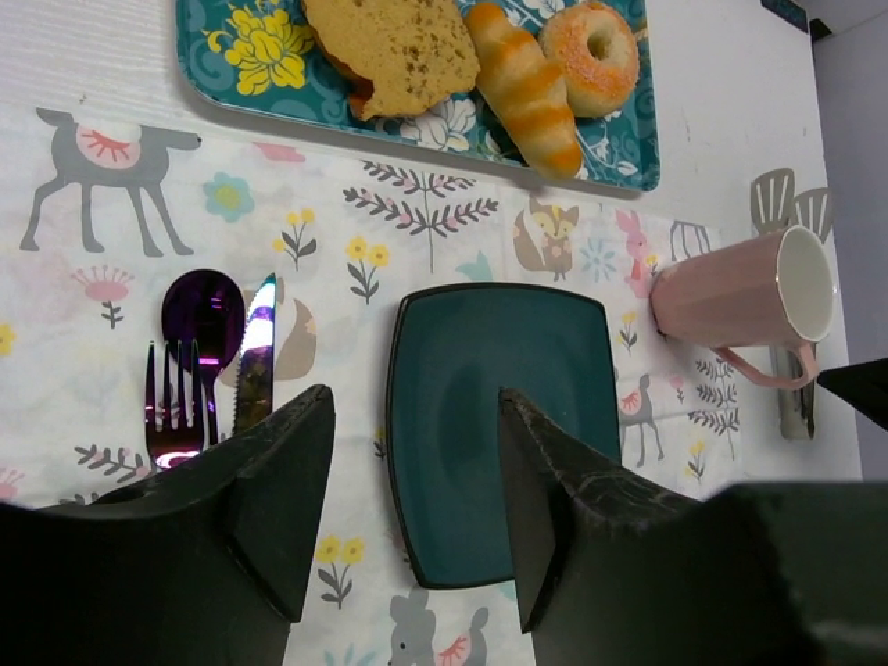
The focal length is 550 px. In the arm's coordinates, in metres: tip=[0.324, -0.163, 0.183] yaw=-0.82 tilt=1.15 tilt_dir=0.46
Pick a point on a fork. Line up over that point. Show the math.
Fork: at (171, 444)
Going straight down, the gripper lands at: (256, 417)
Error right in the picture ≈ -0.040 m
Error up in the picture ≈ -0.013 m
Picture right, in the arm's axes = (cos(yaw), sin(yaw)) = (cos(-0.82), sin(-0.82)) = (0.682, -0.731)
Picture up, in the arm's axes = (-sin(yaw), cos(yaw)) = (0.731, 0.682)
Move = error right × picture right + error up × picture up = -0.040 × (0.682, -0.731) + (-0.013) × (0.731, 0.682) = (-0.037, 0.020) m
Goal = tip + move = (0.324, -0.163) + (-0.037, 0.020) = (0.287, -0.143) m
Length of the move = √((-0.037)² + 0.020²) = 0.042 m
Lined up before the move (within 0.02 m)? 0.042 ≥ 0.02, so no
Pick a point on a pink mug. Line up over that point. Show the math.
Pink mug: at (759, 292)
Going straight down, the gripper lands at: (256, 417)
Error right in the picture ≈ 0.307 m
Error up in the picture ≈ 0.087 m
Picture right, in the arm's axes = (cos(yaw), sin(yaw)) = (cos(-0.82), sin(-0.82)) = (0.682, -0.731)
Picture up, in the arm's axes = (-sin(yaw), cos(yaw)) = (0.731, 0.682)
Move = error right × picture right + error up × picture up = 0.307 × (0.682, -0.731) + 0.087 × (0.731, 0.682) = (0.273, -0.165) m
Goal = tip + move = (0.324, -0.163) + (0.273, -0.165) = (0.597, -0.328) m
Length of the move = √(0.273² + (-0.165)²) = 0.319 m
Lined up before the move (within 0.02 m)? 0.319 ≥ 0.02, so no
